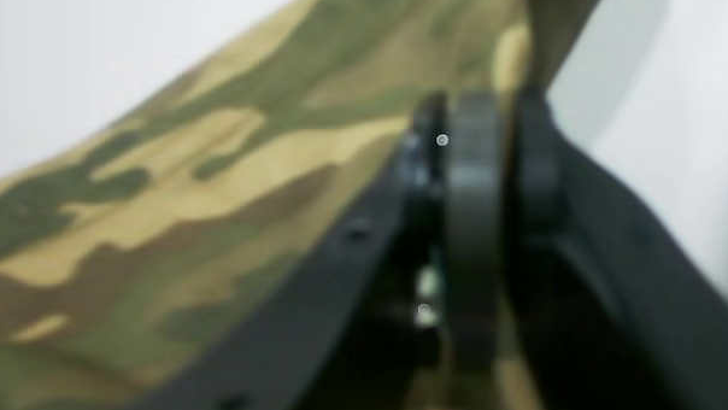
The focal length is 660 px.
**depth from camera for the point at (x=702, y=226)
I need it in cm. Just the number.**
10.3

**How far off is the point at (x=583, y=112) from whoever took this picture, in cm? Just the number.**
11.6

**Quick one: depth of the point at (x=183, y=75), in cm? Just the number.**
16.1

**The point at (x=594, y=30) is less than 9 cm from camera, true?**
no

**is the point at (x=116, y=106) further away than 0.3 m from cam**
no

